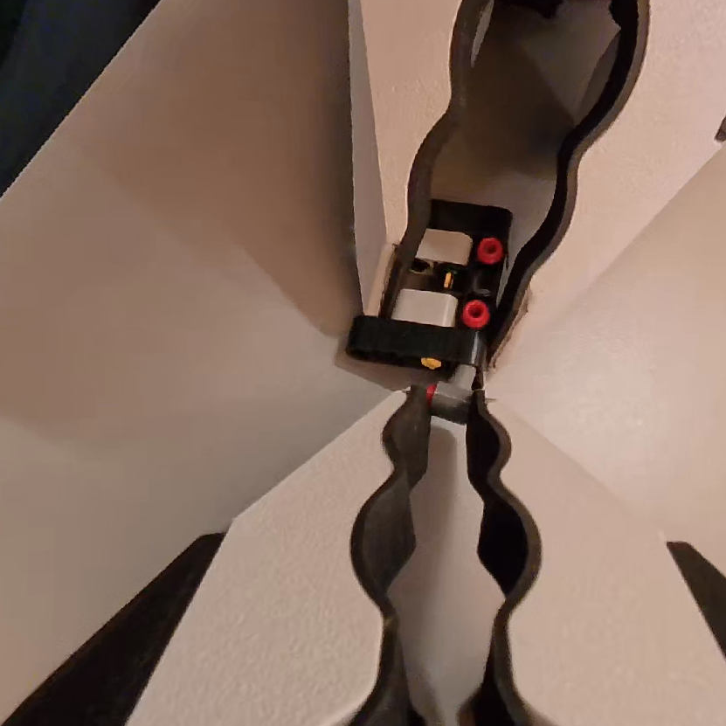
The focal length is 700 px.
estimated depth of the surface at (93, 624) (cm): 14
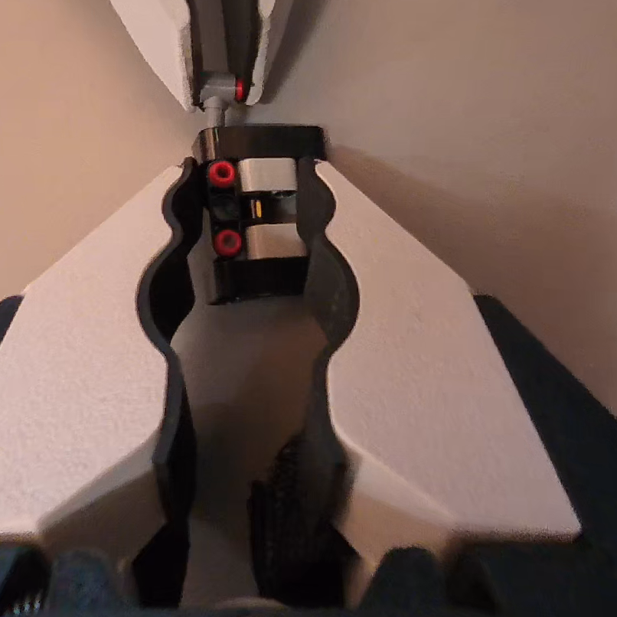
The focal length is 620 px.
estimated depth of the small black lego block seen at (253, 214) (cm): 14
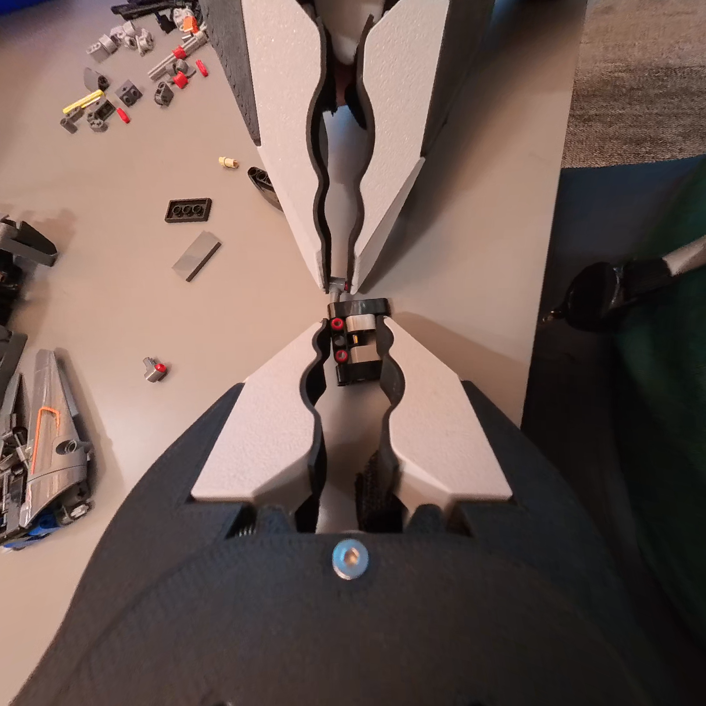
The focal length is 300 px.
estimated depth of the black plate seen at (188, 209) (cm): 20
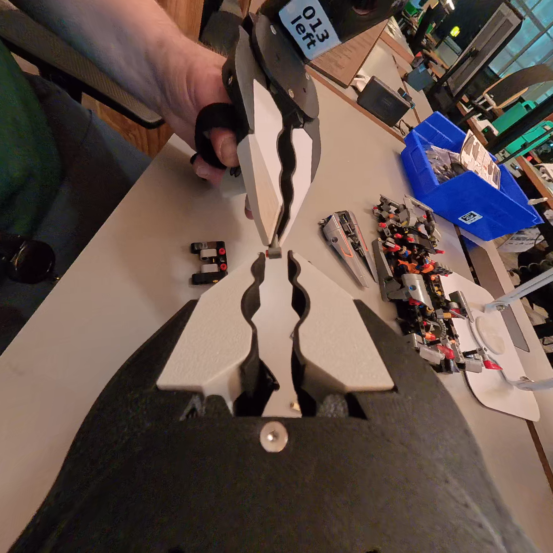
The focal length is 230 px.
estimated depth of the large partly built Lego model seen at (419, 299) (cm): 27
